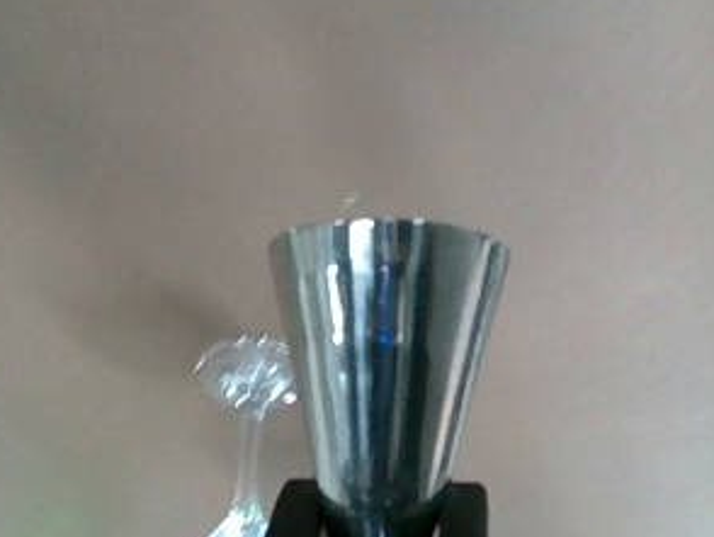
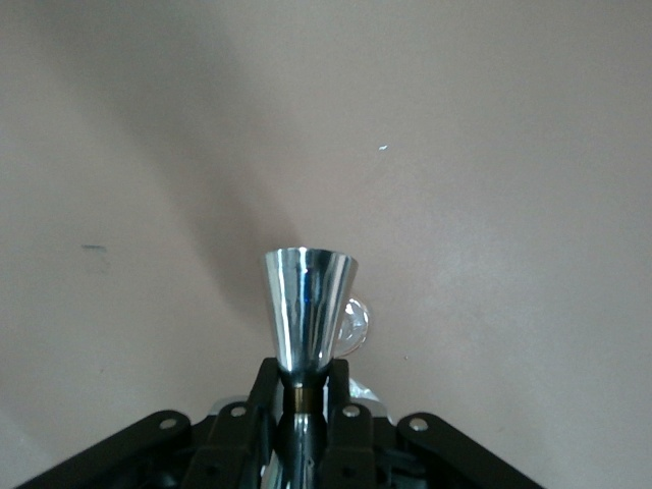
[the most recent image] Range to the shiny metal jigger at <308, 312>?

15 centimetres.

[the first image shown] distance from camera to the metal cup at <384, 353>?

15 centimetres.

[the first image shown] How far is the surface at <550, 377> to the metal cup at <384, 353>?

42 centimetres.

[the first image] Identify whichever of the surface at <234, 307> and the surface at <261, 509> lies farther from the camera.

The surface at <261, 509>.

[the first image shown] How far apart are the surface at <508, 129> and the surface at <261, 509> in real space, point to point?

38 centimetres.

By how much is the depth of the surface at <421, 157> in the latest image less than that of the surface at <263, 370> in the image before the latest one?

24 centimetres.

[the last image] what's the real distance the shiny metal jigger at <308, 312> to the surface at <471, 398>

28 centimetres.

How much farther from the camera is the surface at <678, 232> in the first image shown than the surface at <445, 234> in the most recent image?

14 centimetres.

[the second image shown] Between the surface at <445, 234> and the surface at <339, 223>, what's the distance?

9 centimetres.

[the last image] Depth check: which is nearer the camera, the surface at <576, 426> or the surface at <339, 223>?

The surface at <339, 223>.

